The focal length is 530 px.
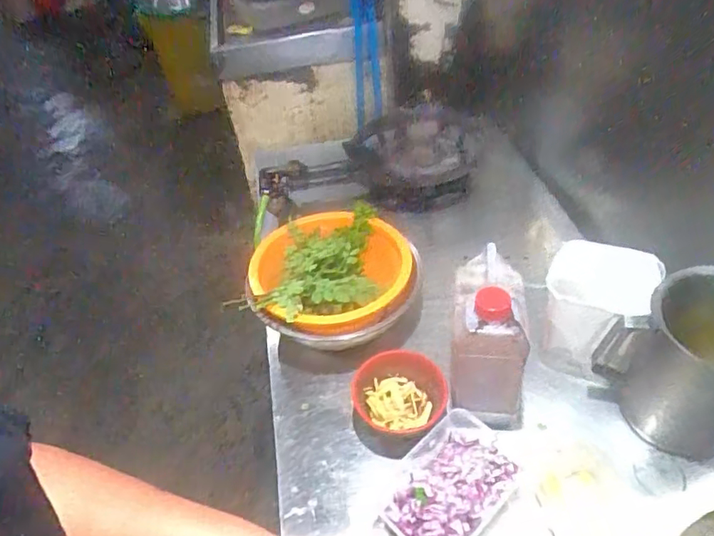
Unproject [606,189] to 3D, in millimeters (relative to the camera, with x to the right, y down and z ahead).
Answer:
(544, -171, 1148)

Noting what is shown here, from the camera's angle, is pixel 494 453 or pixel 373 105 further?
pixel 373 105

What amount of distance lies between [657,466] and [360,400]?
388 mm

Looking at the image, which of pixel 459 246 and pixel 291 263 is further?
pixel 459 246

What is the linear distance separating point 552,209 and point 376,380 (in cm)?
59.1

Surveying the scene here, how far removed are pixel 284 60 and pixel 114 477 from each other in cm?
131.5

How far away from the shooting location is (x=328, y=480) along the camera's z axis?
69.6 cm

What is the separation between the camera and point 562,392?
0.75 m

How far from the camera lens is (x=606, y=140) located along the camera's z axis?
1.10 metres

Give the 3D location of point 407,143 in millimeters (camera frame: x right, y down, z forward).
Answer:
(104, -257, 1090)

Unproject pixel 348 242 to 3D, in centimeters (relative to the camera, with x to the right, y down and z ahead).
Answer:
(-1.4, -4.4, 92.4)

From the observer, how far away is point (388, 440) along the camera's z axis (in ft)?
2.38

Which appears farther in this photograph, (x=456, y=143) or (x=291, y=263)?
(x=456, y=143)

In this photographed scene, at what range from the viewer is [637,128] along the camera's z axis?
3.522 ft

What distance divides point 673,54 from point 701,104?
12.0 centimetres

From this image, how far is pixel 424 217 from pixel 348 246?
24.0cm

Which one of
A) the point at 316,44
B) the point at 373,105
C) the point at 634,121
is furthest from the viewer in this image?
the point at 373,105

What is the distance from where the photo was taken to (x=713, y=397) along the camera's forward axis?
0.60 metres

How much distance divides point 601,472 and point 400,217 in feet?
1.93

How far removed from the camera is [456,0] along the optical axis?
53.05 inches

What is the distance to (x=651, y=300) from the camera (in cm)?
63.5

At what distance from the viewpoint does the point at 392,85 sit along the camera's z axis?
1.60m

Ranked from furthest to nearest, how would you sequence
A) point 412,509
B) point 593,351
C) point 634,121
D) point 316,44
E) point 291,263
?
point 316,44 > point 634,121 > point 291,263 > point 593,351 > point 412,509
